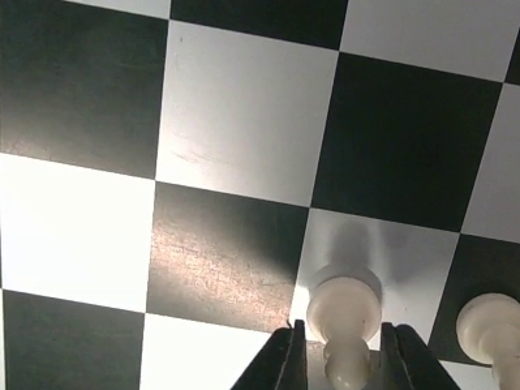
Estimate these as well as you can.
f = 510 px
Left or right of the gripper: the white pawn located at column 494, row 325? My answer: right.
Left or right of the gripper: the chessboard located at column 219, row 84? My answer: left.
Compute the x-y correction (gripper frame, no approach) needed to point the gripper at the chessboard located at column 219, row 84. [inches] The gripper should go 0.9 in to the left and 1.8 in up.
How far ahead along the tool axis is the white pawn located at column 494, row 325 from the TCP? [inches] 0.4 in.
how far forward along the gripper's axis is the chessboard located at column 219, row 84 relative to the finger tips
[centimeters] 2.1 cm in the pointing direction.
